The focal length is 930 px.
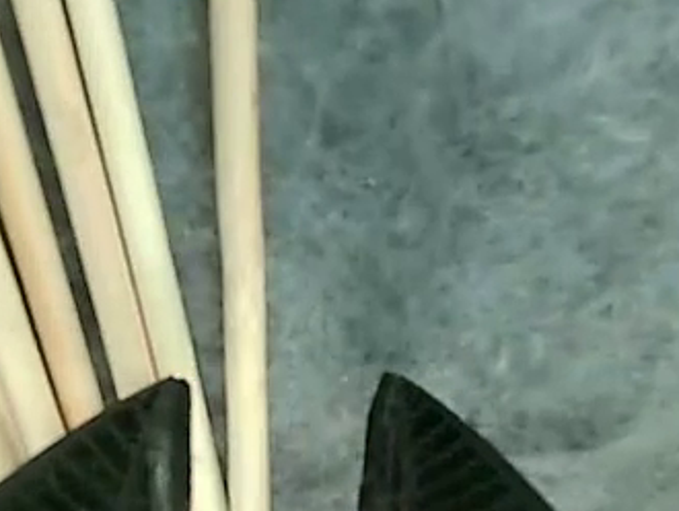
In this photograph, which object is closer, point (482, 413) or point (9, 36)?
point (9, 36)

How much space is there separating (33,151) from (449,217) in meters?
0.056

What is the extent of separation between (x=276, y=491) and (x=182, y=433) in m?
0.028

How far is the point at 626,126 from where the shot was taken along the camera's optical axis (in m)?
0.124

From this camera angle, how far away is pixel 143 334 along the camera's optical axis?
12.5 cm

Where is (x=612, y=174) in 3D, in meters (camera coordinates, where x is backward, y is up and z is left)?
(-0.126, 0.011, -0.036)

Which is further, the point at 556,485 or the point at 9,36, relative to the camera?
the point at 556,485

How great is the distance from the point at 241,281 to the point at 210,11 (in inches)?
1.39

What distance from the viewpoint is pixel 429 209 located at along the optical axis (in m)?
0.126

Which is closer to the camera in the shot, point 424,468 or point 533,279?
point 424,468

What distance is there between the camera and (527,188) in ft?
0.412

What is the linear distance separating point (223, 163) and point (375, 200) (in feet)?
0.069

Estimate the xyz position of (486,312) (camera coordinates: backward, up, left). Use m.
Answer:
(-0.131, -0.008, -0.020)

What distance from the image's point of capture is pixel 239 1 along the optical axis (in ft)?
0.369

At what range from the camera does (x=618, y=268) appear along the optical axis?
0.427 feet

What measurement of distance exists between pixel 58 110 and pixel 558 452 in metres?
0.085

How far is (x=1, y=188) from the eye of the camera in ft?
0.382

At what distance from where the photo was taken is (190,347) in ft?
0.417

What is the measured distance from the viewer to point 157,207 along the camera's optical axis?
120 mm

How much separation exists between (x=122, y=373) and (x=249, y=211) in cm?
2.9

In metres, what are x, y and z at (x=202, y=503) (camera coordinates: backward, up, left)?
(-0.133, -0.036, 0.020)
